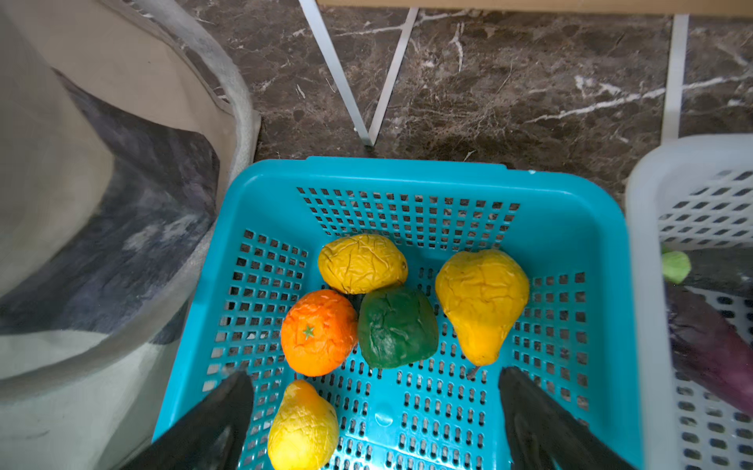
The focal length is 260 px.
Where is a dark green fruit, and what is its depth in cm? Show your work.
Pixel: (398, 330)
Opposite edges: (358, 336), (434, 315)
Size in the image = sqrt((434 - 358)^2 + (336 - 315)^2) = 79 px
Real size ≈ 5.9 cm
Depth = focal length * real size / size in the image = 260 * 5.9 / 79 = 19.4 cm
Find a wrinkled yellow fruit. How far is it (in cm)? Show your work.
Pixel: (482, 286)
Opposite edges: (450, 319), (528, 283)
Size in the image = sqrt((528 - 450)^2 + (319 - 283)^2) = 86 px
Real size ≈ 6.1 cm
Depth = focal length * real size / size in the image = 260 * 6.1 / 86 = 18.4 cm
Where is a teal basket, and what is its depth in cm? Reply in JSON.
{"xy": [419, 416], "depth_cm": 22.8}
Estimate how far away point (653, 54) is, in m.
0.269
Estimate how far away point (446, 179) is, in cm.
16.9
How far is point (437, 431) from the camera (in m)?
0.225
